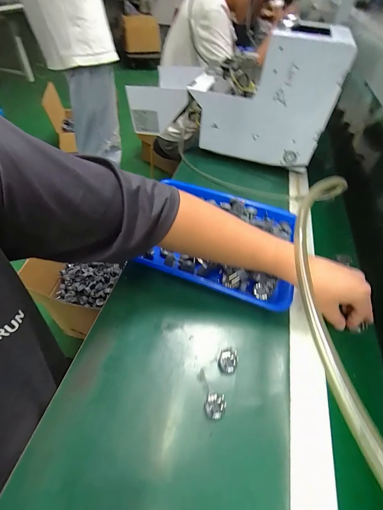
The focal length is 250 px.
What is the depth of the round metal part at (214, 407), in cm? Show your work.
Edge pixels: (214, 392), (214, 421)
True span ≈ 3.6 cm
Apparent span = 421 - 392 = 29 px
Depth = focal length × true span / apparent span = 250 × 3.6 / 29 = 31.0 cm
